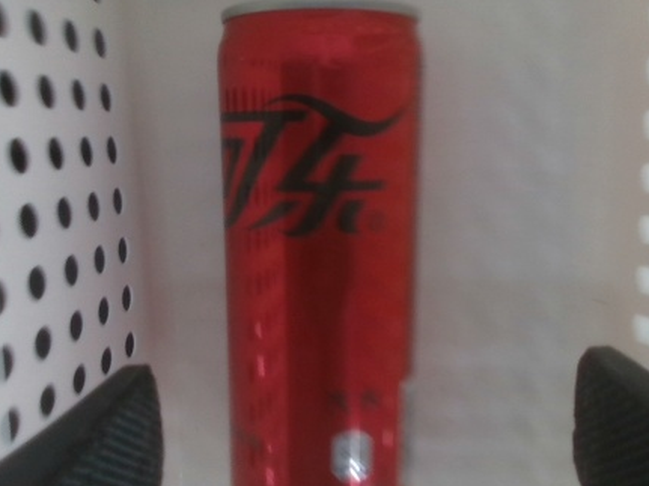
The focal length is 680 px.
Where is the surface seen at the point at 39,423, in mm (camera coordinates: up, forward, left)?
(-45, 174, 71)

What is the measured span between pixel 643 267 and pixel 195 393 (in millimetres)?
162

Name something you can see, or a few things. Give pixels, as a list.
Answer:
- red cola can [319, 235]

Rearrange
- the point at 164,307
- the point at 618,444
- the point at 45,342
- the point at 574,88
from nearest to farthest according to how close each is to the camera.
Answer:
1. the point at 618,444
2. the point at 45,342
3. the point at 574,88
4. the point at 164,307

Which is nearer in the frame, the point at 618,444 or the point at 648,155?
the point at 618,444

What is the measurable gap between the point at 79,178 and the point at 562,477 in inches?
7.26

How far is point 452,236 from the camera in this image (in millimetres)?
229

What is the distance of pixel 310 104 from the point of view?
0.581 ft

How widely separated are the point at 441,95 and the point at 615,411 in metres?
0.143

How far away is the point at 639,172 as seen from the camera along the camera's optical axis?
0.223 m

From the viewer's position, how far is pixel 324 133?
17.8 centimetres

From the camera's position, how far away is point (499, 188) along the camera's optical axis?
0.227 meters

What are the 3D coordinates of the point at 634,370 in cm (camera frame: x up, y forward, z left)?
(-2.0, 10.4, -4.8)

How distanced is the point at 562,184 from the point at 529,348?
57mm

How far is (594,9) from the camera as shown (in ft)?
0.713

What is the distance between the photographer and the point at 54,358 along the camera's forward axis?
18.4 cm

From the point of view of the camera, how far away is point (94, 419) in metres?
0.097

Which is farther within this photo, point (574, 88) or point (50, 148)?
point (574, 88)
